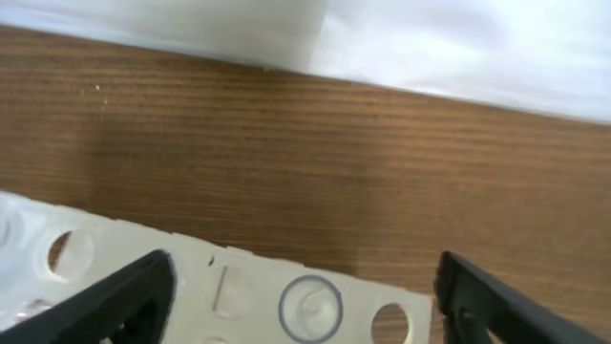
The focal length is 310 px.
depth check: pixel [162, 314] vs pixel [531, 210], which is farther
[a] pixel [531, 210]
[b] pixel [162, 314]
[a] pixel [531, 210]
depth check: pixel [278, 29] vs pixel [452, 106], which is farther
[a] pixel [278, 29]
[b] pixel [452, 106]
[b] pixel [452, 106]
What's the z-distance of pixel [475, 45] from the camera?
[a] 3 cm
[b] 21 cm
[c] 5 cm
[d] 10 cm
[b] 21 cm
